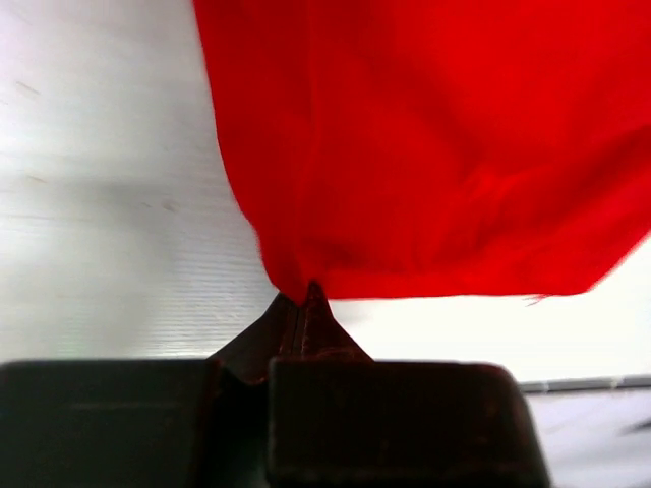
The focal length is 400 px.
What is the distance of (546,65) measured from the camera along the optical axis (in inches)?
4.53

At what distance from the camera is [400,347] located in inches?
8.22

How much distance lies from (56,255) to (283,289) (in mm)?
77

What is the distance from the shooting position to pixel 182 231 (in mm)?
131

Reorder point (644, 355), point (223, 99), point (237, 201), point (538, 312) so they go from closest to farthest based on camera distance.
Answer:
1. point (223, 99)
2. point (237, 201)
3. point (538, 312)
4. point (644, 355)

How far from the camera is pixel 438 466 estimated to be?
0.097 ft

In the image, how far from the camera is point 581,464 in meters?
0.48

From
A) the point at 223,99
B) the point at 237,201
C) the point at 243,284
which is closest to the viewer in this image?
the point at 223,99

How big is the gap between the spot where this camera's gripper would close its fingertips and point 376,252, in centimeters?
3.2

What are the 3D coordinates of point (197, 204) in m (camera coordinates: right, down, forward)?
(-0.038, -0.013, 0.125)

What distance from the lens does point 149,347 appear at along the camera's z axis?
0.17 m

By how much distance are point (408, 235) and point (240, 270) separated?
6.4 centimetres

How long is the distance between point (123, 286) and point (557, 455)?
0.49 meters

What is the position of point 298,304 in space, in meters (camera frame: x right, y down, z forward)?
(-0.006, 0.017, 0.118)

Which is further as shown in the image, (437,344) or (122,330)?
(437,344)

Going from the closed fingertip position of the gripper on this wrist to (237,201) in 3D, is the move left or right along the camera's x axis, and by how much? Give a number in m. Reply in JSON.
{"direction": "left", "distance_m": 0.020}

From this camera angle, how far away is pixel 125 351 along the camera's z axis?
0.17 meters

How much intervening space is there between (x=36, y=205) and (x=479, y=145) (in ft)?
0.45

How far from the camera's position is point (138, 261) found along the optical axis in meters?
0.14

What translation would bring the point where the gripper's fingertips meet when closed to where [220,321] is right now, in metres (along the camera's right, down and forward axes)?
(-0.036, 0.014, 0.019)

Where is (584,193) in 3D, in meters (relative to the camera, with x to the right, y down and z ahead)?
(0.102, -0.021, 0.152)

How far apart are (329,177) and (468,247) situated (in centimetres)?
7.0

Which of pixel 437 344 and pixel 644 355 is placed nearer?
pixel 437 344

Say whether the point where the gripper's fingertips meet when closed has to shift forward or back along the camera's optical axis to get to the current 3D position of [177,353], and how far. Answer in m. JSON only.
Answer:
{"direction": "forward", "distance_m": 0.030}

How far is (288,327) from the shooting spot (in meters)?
0.10

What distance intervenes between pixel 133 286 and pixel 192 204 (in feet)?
0.15

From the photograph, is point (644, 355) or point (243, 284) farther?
point (644, 355)
